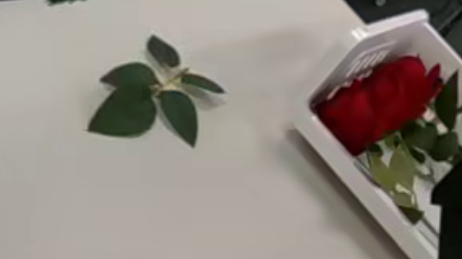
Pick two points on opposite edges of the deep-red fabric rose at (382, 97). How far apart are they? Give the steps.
Actual size ≈ 6.4 cm
Opposite edges: (370, 76), (399, 125)
Apparent size = √((399 − 370)² + (125 − 76)²) = 57 px
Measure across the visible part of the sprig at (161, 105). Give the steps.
Actual size ≈ 9.2 cm
Opposite edges: (106, 73), (197, 126)
Apparent size = √((197 − 106)² + (126 − 73)²) = 105 px
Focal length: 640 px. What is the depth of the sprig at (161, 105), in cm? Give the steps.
Depth = focal length × actual size / apparent size = 640 × 9.2 / 105 = 56.1 cm
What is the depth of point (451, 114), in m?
0.761
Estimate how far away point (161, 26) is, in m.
0.647
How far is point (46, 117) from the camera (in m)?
0.471
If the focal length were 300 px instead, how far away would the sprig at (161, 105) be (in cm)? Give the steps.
Depth = focal length × actual size / apparent size = 300 × 9.2 / 105 = 26.3 cm
